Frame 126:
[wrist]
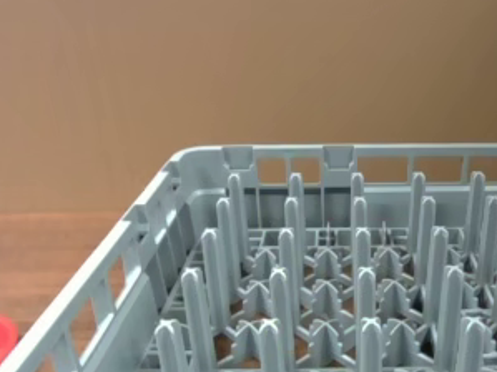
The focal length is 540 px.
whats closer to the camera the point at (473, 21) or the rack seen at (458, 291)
The rack seen at (458, 291)

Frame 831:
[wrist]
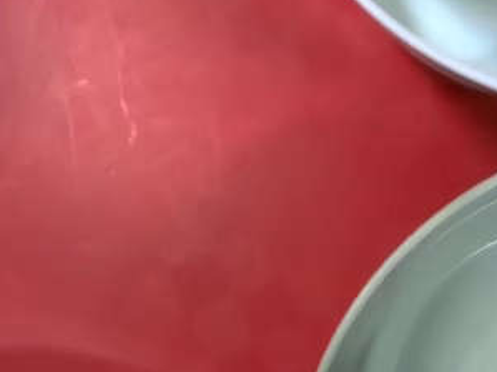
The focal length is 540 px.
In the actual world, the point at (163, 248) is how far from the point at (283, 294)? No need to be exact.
32 mm

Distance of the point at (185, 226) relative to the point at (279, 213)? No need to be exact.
24 mm

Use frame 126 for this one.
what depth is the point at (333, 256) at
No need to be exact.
458 mm

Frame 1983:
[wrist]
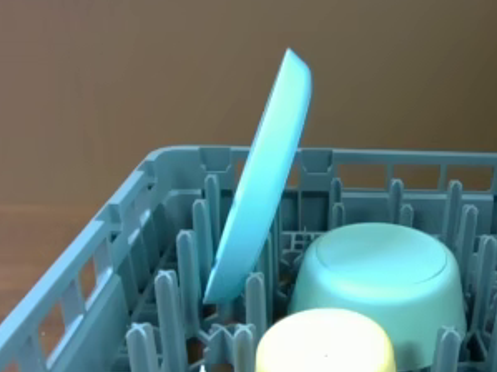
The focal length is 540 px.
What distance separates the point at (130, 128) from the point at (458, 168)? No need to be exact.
352 mm

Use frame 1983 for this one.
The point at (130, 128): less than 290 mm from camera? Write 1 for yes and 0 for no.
0

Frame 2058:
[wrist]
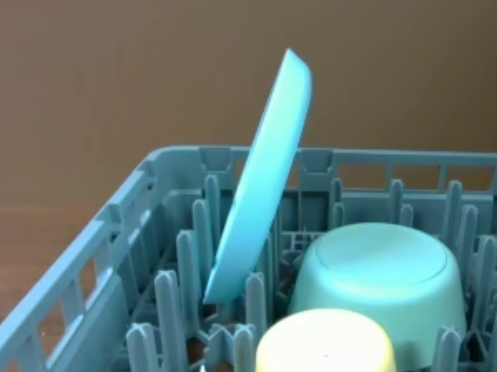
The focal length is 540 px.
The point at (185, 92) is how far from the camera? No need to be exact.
603 mm

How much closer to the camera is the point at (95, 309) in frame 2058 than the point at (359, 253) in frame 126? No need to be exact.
81 mm

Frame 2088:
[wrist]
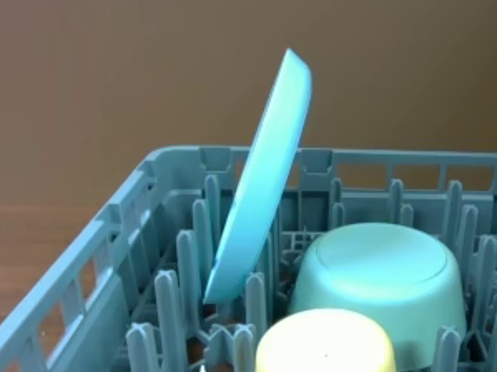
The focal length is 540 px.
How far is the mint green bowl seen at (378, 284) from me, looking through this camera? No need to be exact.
299 mm

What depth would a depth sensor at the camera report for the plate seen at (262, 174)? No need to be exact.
299 mm

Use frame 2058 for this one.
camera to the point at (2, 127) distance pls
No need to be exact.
639 mm

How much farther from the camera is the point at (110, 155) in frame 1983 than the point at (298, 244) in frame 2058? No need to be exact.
141 mm

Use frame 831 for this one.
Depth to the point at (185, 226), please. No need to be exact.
136 mm

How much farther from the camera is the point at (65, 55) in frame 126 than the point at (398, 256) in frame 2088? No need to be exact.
278 mm

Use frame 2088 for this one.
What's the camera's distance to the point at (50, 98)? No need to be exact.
621 mm

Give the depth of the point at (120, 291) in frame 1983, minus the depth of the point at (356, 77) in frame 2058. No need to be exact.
-183 mm

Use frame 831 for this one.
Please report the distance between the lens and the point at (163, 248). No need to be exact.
137 mm

